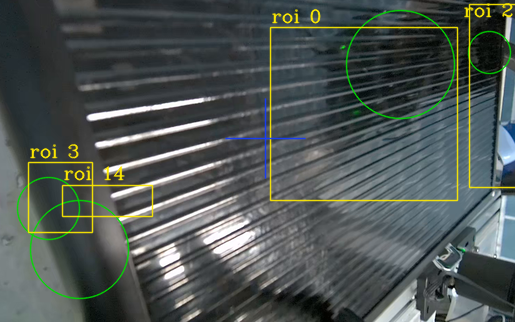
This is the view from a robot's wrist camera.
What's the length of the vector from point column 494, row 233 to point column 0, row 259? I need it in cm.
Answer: The vector from point column 494, row 233 to point column 0, row 259 has a length of 66.0 cm.
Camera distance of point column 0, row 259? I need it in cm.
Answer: The scene depth at point column 0, row 259 is 6.9 cm.
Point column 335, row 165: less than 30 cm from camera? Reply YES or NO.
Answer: YES
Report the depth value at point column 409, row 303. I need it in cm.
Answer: Point column 409, row 303 has a depth from the camera of 30.8 cm.
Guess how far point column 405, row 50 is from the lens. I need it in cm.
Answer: Measured from the camera, point column 405, row 50 is 14.8 cm away.
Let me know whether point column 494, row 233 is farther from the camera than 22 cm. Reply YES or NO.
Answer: YES
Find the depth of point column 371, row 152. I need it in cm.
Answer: The distance between the lens and point column 371, row 152 is 13.6 cm.
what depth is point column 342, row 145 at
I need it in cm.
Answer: Point column 342, row 145 sits 11.9 cm from the camera.
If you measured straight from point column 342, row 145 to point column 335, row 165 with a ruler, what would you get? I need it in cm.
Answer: The 3D distance between point column 342, row 145 and point column 335, row 165 comes to 1.0 cm.
